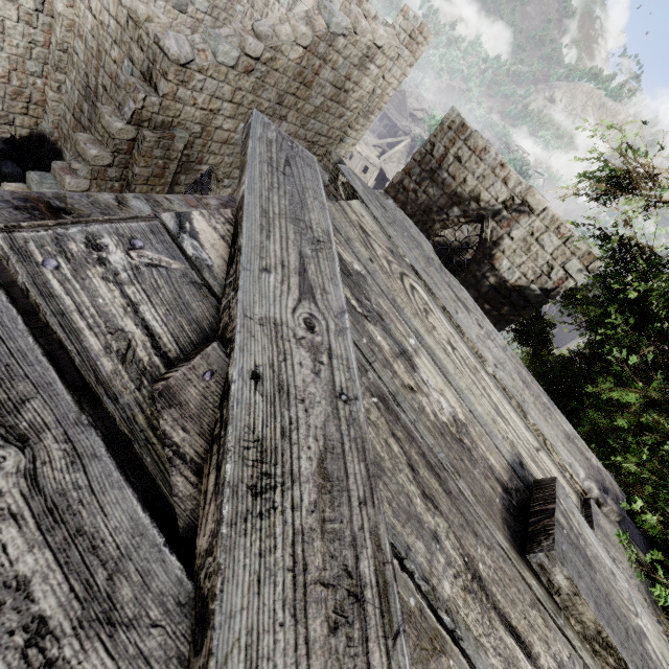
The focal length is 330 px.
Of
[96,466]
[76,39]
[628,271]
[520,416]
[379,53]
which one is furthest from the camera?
[379,53]

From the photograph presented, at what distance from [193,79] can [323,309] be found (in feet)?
37.6

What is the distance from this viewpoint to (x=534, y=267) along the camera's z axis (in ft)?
31.9

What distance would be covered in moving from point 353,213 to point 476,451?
1889 millimetres

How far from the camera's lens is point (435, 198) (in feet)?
34.4

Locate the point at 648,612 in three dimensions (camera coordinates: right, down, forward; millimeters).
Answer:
(2063, 1823, 2197)

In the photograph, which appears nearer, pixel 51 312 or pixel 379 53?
pixel 51 312

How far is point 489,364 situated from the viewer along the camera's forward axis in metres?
2.70

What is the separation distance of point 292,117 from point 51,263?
48.6ft

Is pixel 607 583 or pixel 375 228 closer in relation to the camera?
pixel 607 583

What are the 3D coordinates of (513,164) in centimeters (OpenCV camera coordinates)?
(2574, -2439, 4803)

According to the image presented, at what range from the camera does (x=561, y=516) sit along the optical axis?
188 cm

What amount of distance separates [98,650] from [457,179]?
1154cm

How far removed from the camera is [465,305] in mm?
2975

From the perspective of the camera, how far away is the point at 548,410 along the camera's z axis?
115 inches

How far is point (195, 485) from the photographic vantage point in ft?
3.22

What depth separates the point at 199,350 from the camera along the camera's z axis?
114cm

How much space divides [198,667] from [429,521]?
110cm

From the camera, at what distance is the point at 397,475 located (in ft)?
5.12

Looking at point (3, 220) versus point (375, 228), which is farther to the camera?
point (375, 228)

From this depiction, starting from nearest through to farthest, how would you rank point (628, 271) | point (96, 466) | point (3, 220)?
1. point (96, 466)
2. point (3, 220)
3. point (628, 271)

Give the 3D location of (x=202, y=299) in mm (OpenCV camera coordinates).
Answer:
(-542, -144, 1371)

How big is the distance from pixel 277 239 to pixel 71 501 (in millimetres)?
1263
